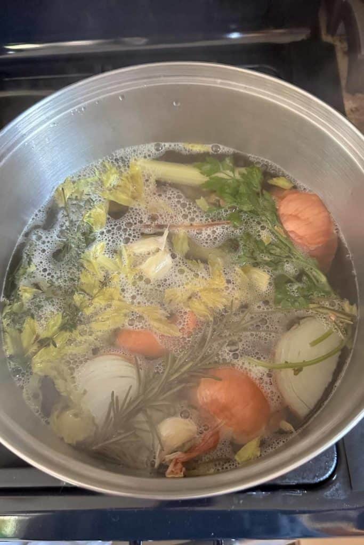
Measured along its longest side, the rosemary sprig @ x=167, y=382 is about 14.2 centimeters.
The true width of the rosemary sprig @ x=167, y=382 is 3.6 centimeters.
The estimate for the length of the white onion half @ x=310, y=376 is 6.9 centimeters.
To fit around the green stem @ x=297, y=363, the fingers should spread 0.4 centimeters.
The range from the camera to the white onion half @ x=310, y=376 is 51.6 centimeters.
